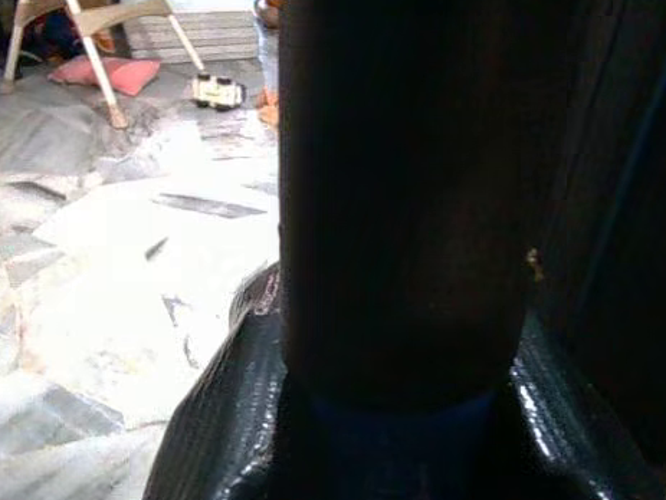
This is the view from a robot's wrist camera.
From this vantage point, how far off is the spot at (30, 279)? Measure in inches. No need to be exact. 55 inches
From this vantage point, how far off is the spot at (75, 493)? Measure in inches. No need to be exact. 37 inches
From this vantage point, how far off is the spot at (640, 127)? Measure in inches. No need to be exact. 25 inches
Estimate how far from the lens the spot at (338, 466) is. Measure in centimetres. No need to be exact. 6 centimetres
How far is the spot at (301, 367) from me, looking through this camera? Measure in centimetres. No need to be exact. 6 centimetres
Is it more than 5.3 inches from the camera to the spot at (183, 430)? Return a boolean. false
